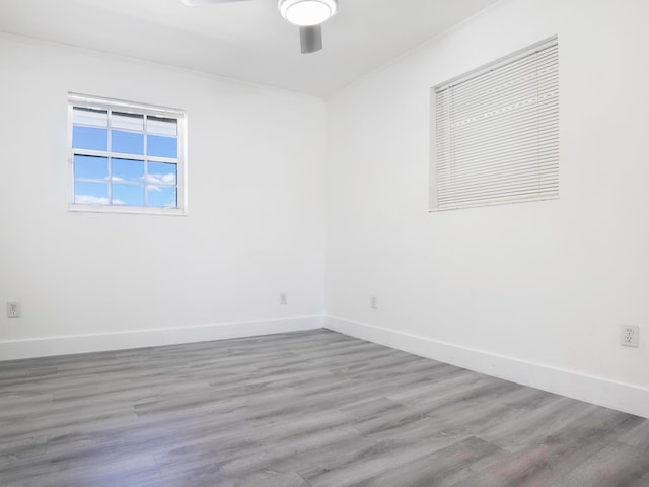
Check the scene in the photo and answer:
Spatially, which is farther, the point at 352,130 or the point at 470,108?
the point at 352,130

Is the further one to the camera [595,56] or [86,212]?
[86,212]

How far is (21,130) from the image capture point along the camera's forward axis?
3195mm

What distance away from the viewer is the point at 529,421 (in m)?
1.98

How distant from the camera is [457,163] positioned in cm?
311

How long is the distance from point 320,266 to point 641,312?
300 centimetres

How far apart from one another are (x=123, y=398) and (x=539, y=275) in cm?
254

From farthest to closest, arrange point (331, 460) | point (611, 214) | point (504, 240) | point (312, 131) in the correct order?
point (312, 131), point (504, 240), point (611, 214), point (331, 460)

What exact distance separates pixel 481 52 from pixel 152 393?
121 inches

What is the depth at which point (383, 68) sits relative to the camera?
374 centimetres

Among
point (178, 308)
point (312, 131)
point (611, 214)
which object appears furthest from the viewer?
point (312, 131)

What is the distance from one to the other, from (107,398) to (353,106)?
331 cm

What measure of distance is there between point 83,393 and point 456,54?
3.37 m

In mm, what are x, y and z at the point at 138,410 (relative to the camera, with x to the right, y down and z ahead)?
(-967, 867, 2129)

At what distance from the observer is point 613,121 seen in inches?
85.0

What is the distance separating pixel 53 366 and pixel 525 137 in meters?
3.61

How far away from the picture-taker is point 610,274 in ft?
7.06

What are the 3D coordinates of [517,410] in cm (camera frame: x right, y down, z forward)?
(100, 86, 212)

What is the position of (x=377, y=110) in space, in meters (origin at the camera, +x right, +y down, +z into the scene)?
(0.50, -1.25, 3.84)

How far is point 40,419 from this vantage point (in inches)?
79.1

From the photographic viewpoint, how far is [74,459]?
1616mm

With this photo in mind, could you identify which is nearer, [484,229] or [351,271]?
[484,229]

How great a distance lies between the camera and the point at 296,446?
1719mm
